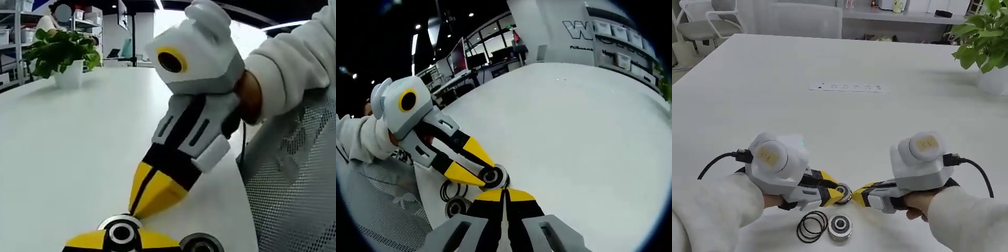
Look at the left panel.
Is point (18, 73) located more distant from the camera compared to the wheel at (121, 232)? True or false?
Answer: true
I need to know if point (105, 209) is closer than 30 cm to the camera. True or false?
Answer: true
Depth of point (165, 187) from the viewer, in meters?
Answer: ~0.123 m
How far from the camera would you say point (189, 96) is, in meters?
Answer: ~0.175 m
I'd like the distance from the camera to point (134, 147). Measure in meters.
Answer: ~0.266 m
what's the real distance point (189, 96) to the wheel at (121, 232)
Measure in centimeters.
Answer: ~14.0 cm
